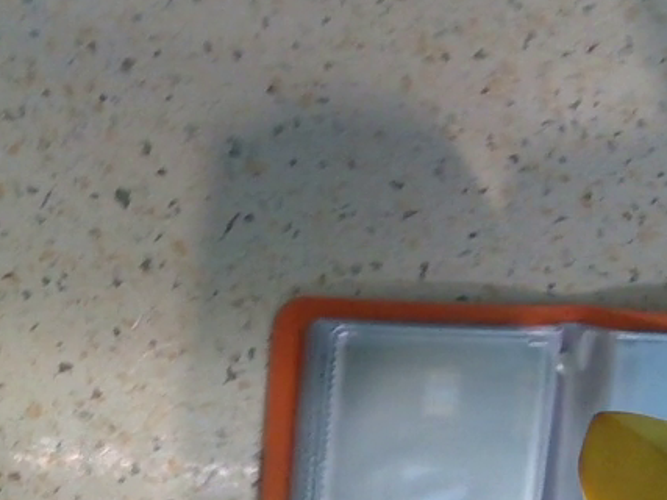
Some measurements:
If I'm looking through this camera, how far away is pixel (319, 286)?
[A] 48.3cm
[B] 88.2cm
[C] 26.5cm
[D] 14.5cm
[D] 14.5cm
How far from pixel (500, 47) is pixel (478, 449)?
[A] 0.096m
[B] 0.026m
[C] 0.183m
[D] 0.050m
[A] 0.096m
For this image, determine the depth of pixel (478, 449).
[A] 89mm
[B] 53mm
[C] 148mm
[C] 148mm
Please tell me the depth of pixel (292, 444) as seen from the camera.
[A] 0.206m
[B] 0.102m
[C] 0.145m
[C] 0.145m
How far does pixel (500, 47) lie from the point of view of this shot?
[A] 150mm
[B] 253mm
[A] 150mm
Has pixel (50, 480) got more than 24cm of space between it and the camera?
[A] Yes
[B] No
[B] No
